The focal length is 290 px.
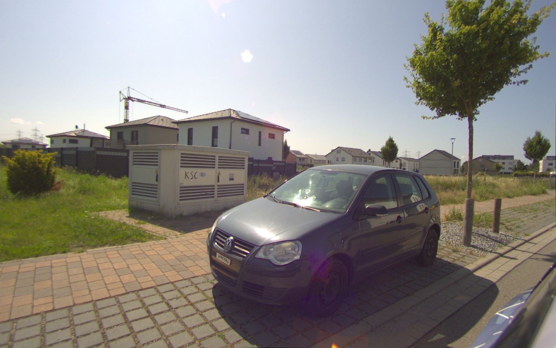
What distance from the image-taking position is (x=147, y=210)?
24.4 feet

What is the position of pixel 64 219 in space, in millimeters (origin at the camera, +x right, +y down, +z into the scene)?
(-4304, 959, 5904)

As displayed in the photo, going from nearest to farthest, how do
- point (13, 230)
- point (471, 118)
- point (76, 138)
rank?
point (13, 230), point (471, 118), point (76, 138)

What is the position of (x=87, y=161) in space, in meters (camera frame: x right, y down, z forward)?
(-11.40, -0.57, 17.48)

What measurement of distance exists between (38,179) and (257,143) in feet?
86.6

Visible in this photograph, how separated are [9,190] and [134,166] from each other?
4003 mm

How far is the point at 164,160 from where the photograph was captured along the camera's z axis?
719 cm

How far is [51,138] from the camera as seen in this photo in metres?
62.5

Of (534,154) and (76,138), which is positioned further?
(76,138)

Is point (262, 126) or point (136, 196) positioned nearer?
point (136, 196)

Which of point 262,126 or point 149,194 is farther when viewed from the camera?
point 262,126

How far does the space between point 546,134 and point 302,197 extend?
38292 mm

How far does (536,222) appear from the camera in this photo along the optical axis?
8736 mm

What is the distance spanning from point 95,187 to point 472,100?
11.6 metres

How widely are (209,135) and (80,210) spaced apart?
1031 inches

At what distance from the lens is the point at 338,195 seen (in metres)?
4.77

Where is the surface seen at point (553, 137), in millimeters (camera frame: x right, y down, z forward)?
(28900, -3328, 29735)

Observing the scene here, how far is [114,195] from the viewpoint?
908 centimetres

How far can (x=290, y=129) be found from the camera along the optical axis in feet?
130

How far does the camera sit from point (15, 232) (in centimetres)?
478

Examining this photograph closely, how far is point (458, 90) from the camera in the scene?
6438mm

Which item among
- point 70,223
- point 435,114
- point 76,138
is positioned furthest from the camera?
point 76,138

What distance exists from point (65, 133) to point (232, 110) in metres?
42.7
